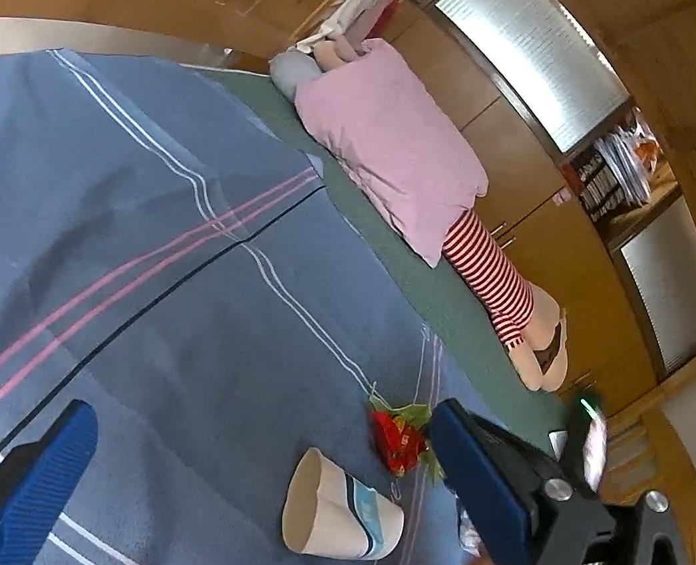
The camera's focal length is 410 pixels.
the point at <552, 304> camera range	121.1 cm.
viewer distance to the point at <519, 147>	129.8 cm.
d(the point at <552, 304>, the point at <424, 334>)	78.2 cm.
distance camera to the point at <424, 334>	65.2 cm.
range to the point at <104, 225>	26.5 cm.
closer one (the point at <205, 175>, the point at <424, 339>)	The point at <205, 175>.
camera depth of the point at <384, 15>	111.8 cm.
